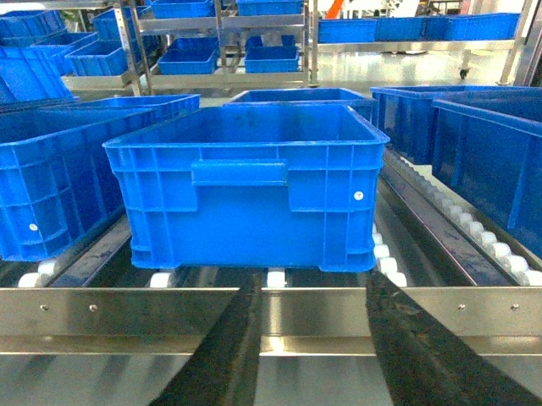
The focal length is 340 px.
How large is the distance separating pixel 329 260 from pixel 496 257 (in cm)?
25.2

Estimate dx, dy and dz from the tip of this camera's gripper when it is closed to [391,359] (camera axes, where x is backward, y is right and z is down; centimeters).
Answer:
(2.6, 1.7, 1.1)

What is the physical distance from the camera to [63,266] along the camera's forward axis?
477 millimetres

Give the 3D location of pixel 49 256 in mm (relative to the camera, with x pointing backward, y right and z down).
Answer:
(-453, -303, 62)

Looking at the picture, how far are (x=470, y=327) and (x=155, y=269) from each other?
38.8 centimetres

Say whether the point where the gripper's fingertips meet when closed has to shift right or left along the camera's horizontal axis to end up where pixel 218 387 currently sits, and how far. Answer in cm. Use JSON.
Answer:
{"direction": "left", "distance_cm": 1.9}

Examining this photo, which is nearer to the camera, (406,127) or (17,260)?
(17,260)

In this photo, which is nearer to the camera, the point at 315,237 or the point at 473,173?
the point at 315,237

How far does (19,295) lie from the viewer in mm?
372

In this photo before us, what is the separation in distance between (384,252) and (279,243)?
160mm

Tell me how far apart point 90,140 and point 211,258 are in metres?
0.280

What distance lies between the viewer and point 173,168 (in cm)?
37.1

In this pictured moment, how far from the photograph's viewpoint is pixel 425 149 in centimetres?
81.1

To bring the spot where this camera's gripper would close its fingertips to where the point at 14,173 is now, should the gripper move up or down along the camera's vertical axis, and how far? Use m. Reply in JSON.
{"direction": "up", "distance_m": 0.068}

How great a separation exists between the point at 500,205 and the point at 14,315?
2.217 feet

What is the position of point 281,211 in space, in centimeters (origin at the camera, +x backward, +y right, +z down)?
(-38.6, 0.6, 0.1)

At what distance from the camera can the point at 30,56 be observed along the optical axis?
1.071 meters

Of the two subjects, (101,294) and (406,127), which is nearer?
(101,294)

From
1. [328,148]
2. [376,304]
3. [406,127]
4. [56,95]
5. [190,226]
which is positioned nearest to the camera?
[376,304]

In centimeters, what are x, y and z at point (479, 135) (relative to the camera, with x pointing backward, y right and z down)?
(-57.8, 34.9, -12.9)

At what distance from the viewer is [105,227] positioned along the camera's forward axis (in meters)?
0.568

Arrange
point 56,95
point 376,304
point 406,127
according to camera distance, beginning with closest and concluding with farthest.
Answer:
point 376,304
point 406,127
point 56,95

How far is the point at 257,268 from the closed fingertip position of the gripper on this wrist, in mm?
350

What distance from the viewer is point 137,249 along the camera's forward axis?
0.419 m

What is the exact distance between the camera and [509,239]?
53.7cm

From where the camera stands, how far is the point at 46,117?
0.812 metres
